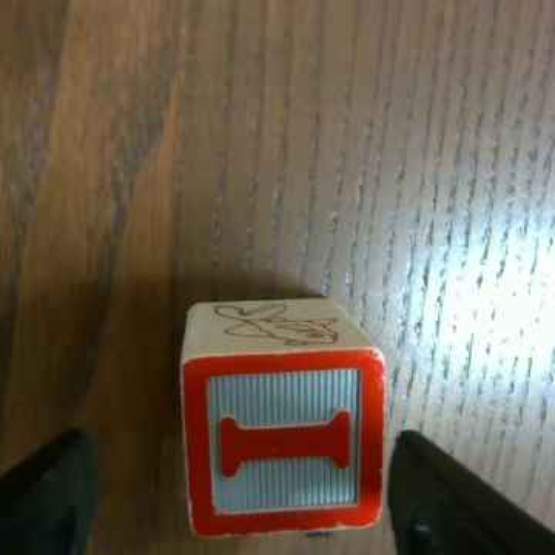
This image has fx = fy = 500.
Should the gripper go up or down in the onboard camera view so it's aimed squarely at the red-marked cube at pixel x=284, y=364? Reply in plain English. Direction: up.
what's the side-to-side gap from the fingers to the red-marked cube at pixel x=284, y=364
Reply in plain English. Probably 0.8 cm right.
